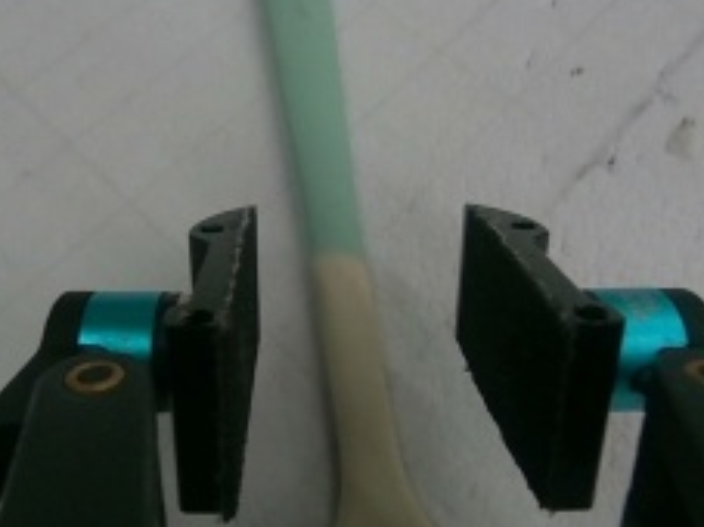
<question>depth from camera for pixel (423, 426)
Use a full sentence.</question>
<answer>The image puts pixel (423, 426) at a depth of 117 millimeters.</answer>
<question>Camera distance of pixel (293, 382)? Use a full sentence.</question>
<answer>In camera coordinates, pixel (293, 382) has a depth of 118 millimeters.</answer>
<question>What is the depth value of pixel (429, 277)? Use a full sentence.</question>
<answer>Pixel (429, 277) appears at a camera distance of 128 millimeters.</answer>
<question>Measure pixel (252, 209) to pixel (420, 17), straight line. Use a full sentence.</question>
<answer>Pixel (252, 209) and pixel (420, 17) sit about 78 millimeters from each other.</answer>
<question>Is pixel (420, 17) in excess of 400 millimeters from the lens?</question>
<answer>no</answer>
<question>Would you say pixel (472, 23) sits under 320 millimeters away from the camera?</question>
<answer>yes</answer>
